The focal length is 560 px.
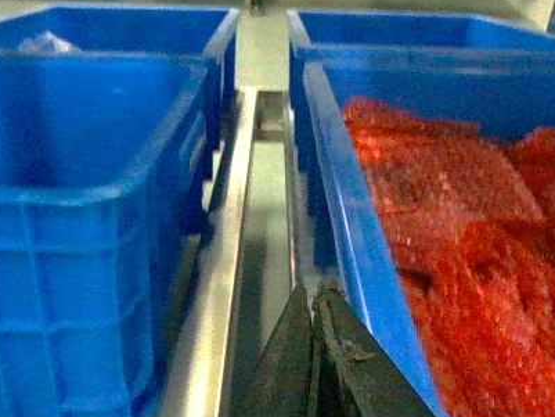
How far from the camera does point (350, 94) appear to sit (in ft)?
1.914

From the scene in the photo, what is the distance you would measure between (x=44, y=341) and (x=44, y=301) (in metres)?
0.024

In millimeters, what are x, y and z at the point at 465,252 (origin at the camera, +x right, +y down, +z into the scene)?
(129, 30, 384)

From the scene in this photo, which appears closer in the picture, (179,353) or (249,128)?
(179,353)

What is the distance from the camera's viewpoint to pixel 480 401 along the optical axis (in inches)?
9.86

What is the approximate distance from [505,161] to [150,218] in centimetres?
33.4

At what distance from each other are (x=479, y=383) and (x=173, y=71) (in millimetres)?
412

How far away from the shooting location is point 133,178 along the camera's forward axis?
278 millimetres

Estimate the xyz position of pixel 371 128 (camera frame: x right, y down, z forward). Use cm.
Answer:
(9.2, -7.9, 54.2)

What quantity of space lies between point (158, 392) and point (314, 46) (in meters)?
0.390

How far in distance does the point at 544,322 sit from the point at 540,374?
7.8cm

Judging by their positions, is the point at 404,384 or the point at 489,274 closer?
the point at 404,384

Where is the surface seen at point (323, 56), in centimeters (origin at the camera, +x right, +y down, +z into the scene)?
(4.9, -16.3, 58.4)

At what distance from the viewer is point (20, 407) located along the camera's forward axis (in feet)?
1.042

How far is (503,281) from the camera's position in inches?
12.28

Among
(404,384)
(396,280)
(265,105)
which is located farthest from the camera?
(265,105)

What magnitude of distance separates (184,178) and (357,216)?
171mm

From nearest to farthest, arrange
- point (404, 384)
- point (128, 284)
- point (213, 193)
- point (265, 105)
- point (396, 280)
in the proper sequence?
point (404, 384)
point (396, 280)
point (128, 284)
point (213, 193)
point (265, 105)

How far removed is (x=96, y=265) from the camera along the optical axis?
0.281m

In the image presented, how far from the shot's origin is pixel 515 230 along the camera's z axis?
43.0 centimetres

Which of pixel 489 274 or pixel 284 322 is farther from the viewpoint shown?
pixel 489 274

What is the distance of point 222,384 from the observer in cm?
39.7

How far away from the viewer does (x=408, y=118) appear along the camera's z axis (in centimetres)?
55.2
